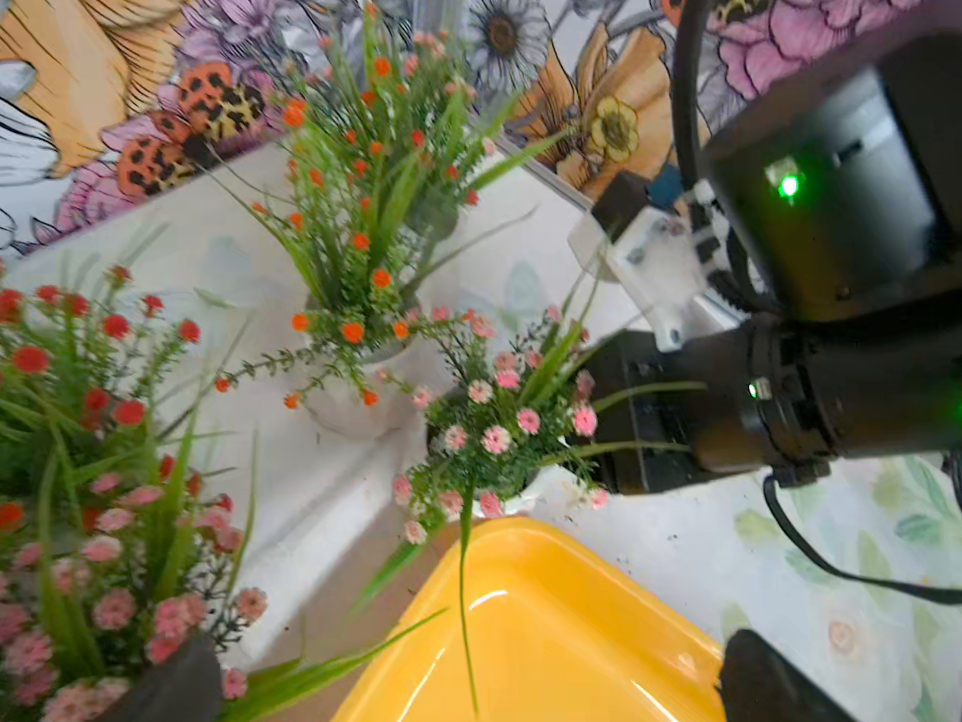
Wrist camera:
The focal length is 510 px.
Operator: Please check if the fingers are aligned to the pink-flowered pot seen at (498, 440) within 0.7 in.
Robot: no
Operator: What direction, left or right, puts the gripper in line with the potted gypsophila seen at (373, 194)?
Robot: left
Operator: Can you see if the pink-flowered plant seen at (103, 628) is left of the fingertips?
Robot: yes
Operator: In the tool frame, what's the up-or-down component of the offset to the potted gypsophila seen at (373, 194) from the tool axis?
Robot: up by 1.7 in
Operator: In the direction the gripper is pointing, how far off is the pink-flowered plant seen at (103, 628)?
Robot: about 1.8 in
Operator: In gripper-forward terms, how far away is the pink-flowered pot seen at (498, 440) from the tips?
Robot: about 4.7 in
